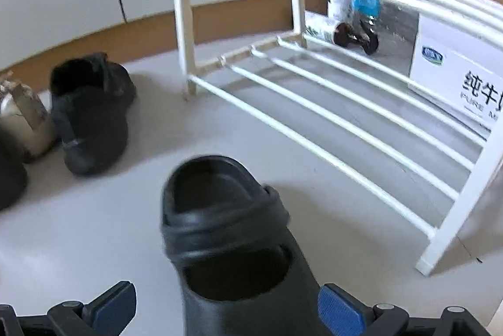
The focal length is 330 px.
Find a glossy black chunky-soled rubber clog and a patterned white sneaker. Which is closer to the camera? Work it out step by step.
Glossy black chunky-soled rubber clog: pixel (249, 284), depth ≈ 19.6 cm
Patterned white sneaker: pixel (10, 103), depth ≈ 37.0 cm
Depths: 19.6 < 37.0
Closer: glossy black chunky-soled rubber clog
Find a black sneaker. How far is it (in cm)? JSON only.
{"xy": [93, 92], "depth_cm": 34.3}
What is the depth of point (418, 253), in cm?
27.6
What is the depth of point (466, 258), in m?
0.262
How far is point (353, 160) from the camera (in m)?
0.365
